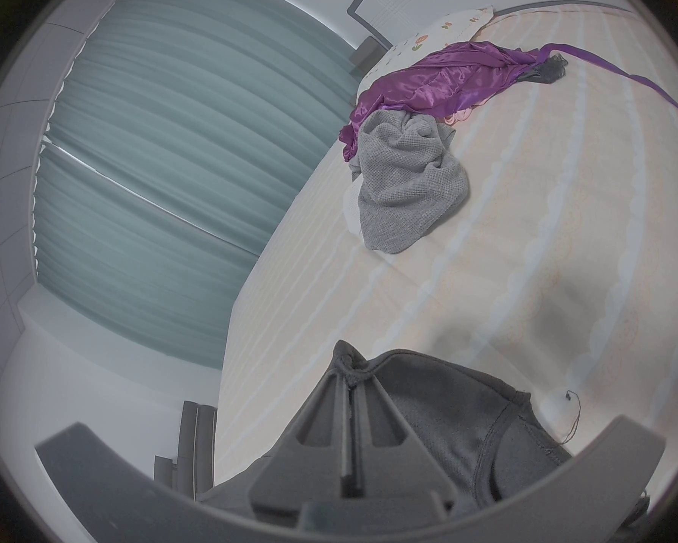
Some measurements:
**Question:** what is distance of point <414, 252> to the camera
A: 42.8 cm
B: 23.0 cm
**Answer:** B

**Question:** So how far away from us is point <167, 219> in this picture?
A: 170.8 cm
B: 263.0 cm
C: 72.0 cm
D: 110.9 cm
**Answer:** D

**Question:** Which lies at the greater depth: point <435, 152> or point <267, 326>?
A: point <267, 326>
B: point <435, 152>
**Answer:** A

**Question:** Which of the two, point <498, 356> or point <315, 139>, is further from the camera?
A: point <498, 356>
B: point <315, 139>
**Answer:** B

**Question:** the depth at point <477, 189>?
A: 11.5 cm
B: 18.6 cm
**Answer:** B

